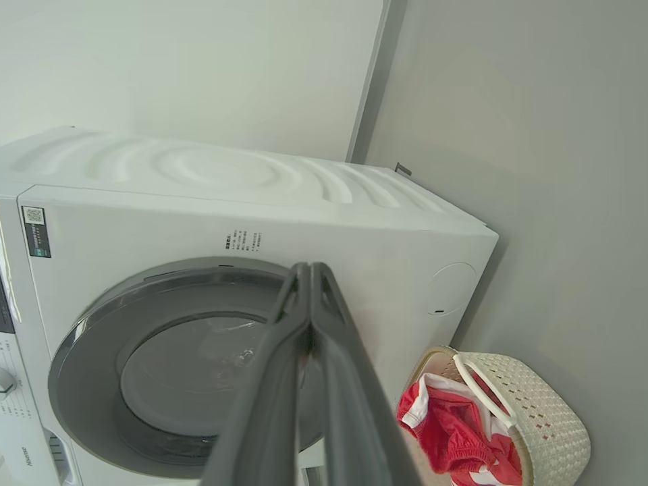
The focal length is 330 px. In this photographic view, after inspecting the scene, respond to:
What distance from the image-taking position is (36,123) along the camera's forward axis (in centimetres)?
70.4

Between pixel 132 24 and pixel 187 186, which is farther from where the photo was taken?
pixel 132 24

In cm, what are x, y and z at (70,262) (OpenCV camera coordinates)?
(-24.6, 1.9, 30.0)

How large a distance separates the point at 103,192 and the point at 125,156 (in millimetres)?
133

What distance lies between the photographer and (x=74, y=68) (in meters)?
0.680

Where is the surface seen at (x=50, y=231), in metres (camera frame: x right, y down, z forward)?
(-0.252, -0.010, 0.283)

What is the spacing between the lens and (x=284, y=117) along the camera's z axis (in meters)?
0.860

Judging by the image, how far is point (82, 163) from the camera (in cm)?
36.3

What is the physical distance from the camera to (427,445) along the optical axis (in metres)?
0.448

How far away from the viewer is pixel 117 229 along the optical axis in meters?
0.298

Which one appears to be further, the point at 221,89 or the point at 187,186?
the point at 221,89

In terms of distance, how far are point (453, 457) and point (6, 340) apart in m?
0.551

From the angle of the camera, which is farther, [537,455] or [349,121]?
[349,121]

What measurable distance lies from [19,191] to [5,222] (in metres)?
0.031

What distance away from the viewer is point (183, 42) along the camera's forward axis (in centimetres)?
73.1

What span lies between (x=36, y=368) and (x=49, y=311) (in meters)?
0.094

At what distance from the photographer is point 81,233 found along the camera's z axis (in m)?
0.291
